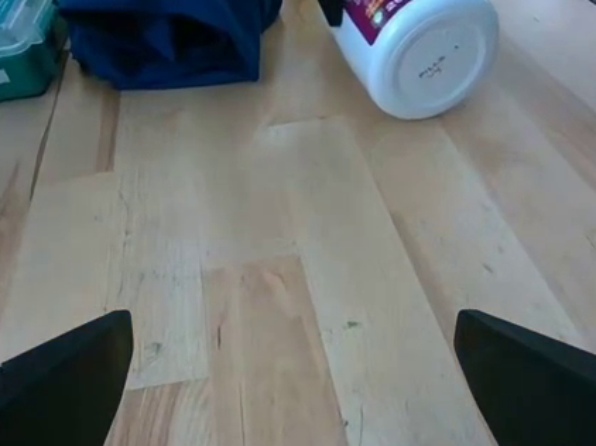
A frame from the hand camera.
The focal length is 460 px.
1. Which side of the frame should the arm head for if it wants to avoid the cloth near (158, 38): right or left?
right
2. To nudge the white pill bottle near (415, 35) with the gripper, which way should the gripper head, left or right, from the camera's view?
right
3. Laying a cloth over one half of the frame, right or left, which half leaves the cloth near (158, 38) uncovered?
right
